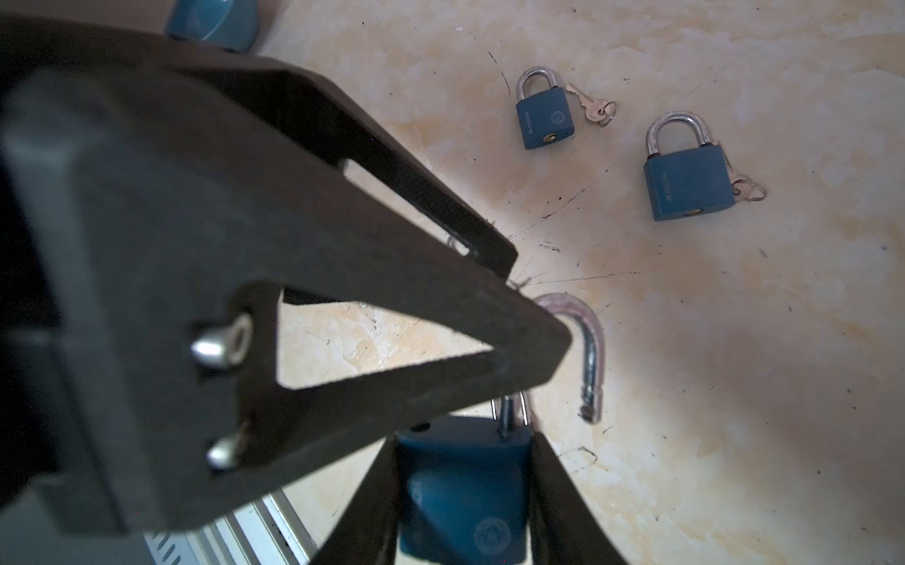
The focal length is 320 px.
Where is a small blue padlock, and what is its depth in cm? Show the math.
Pixel: (545, 118)
Edges: (516, 112), (566, 99)
Apparent size = √((566 - 516)² + (112 - 99)²) = 52 px
True size ≈ 3.7 cm
Depth = focal length × true size / apparent size = 320 × 3.7 / 52 = 22.8 cm
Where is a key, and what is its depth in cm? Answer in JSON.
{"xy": [598, 108], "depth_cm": 24.2}
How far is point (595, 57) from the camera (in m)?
0.252
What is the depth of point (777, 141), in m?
0.208
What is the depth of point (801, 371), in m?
0.185
